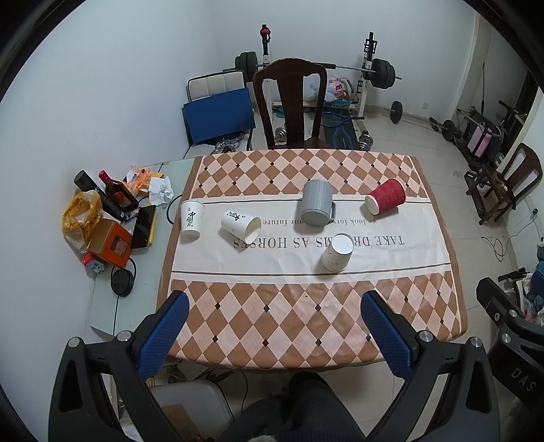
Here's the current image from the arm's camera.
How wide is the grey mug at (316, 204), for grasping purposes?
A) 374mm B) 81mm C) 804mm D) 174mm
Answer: B
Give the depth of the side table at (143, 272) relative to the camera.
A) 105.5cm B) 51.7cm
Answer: B
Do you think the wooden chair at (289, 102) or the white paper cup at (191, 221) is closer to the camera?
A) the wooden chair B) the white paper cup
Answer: B
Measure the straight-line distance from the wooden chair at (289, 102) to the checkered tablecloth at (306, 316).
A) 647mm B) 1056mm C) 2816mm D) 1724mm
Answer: B
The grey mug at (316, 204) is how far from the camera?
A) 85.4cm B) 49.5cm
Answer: B
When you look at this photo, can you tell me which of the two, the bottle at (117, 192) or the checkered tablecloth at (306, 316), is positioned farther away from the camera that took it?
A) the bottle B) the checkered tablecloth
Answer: A
